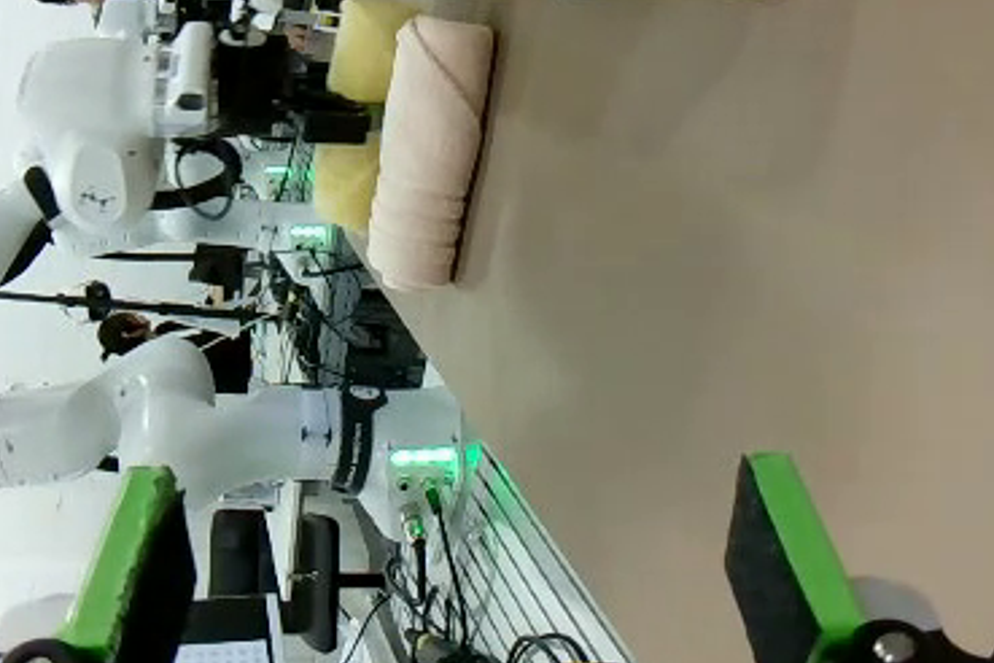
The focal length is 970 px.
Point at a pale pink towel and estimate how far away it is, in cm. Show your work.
Position in the image: (432, 122)
Edge pixels: (409, 287), (448, 23)
Apparent size = √((448 - 409)² + (287 - 23)²) = 267 px
True size ≈ 20.9 cm
Depth = focal length × true size / apparent size = 970 × 20.9 / 267 = 75.9 cm
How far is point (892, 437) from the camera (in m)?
0.307
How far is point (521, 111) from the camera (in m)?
0.684
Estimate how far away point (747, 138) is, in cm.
41.2
